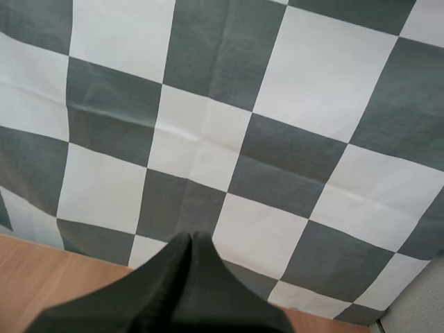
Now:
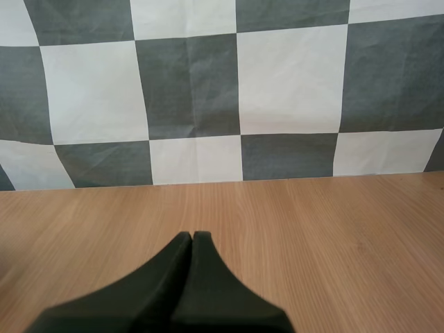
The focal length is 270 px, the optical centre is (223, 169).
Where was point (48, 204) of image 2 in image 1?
[38, 264]
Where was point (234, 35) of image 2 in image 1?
[225, 193]
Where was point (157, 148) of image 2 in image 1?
[140, 242]
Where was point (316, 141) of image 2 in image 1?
[261, 279]
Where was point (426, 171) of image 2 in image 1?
[335, 319]
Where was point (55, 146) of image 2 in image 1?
[57, 219]
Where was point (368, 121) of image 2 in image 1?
[303, 280]
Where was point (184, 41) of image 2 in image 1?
[186, 181]
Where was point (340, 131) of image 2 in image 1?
[280, 279]
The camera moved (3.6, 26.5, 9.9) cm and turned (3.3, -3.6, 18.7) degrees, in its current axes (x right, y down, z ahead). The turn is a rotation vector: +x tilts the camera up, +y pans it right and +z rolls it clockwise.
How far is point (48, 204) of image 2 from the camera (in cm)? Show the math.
Match in image 1: (38, 264)
Lens distortion: small
Without the rotation = (38, 264) rotated by (-3.3, 3.6, -18.7) degrees = (99, 330)
Disparity in y = 330 − 204 = 126 px
Pixels from centre = 330 − 169 = 161 px
Depth = (focal length × move down − pixels from centre × move ahead) / disparity = (270 × 26.5 − 161 × 9.9) / 126 = (7155 − 1593.9) / 126 = 5561.1 / 126 = 44.1 cm
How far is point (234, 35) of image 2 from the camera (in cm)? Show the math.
Match in image 1: (225, 193)
Lens distortion: small
Without the rotation = (225, 193) rotated by (-3.3, 3.6, -18.7) degrees = (252, 204)
Disparity in y = 204 − 35 = 169 px
Pixels from centre = 204 − 169 = 35 px
Depth = (focal length × move down − pixels from centre × move ahead) / disparity = (270 × 26.5 − 35 × 9.9) / 169 = (7155 − 346.5) / 169 = 6808.5 / 169 = 40.3 cm
